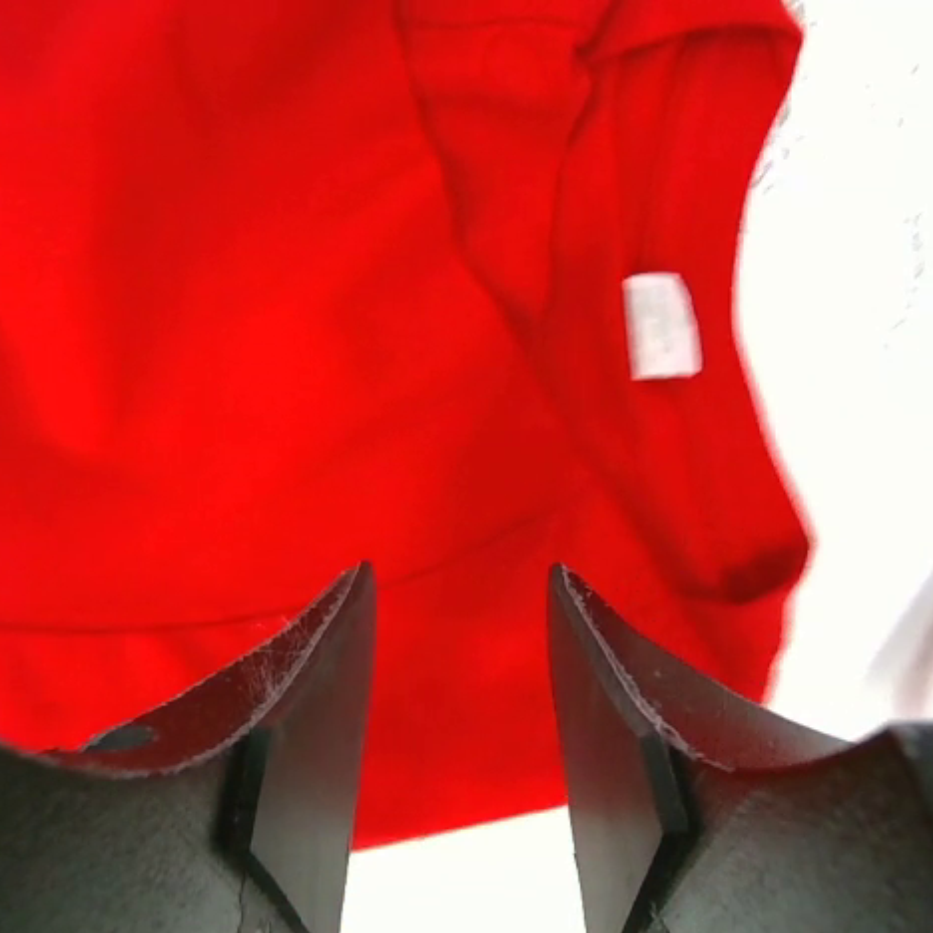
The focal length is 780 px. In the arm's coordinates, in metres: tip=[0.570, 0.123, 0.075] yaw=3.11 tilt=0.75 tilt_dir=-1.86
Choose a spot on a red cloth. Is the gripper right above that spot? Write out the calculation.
Red cloth: at (226, 294)
Where the gripper would land: (409, 530)
Gap right in the image ≈ -0.043 m
Gap up in the image ≈ 0.060 m
Image right, in the arm's axes = (cos(yaw), sin(yaw)) = (cos(3.11), sin(3.11)) = (-1.000, 0.032)
Image up, in the arm's axes = (-sin(yaw), cos(yaw)) = (-0.032, -1.000)
Move = gap right × image right + gap up × image up = -0.043 × (-1.000, 0.032) + 0.060 × (-0.032, -1.000) = (0.041, -0.061) m
Target = tip + move = (0.570, 0.123) + (0.041, -0.061) = (0.611, 0.062) m
Length of the move = √(0.041² + (-0.061)²) = 0.073 m
Lined up (within 0.02 m)? 0.073 ≥ 0.02, so no
